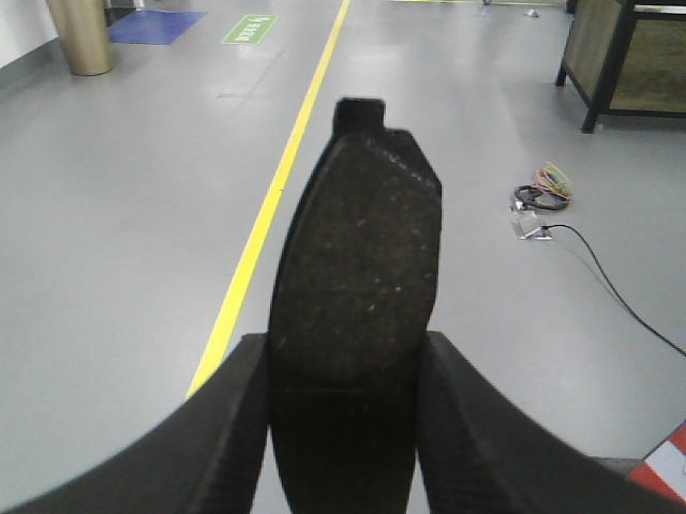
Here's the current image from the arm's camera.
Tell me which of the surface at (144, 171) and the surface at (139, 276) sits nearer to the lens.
surface at (139, 276)
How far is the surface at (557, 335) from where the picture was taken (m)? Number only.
1.51
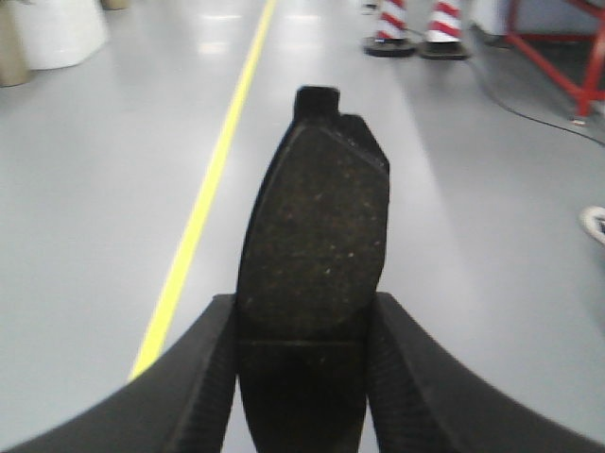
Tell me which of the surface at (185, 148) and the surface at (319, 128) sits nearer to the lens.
surface at (319, 128)
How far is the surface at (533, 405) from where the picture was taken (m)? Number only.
1.22
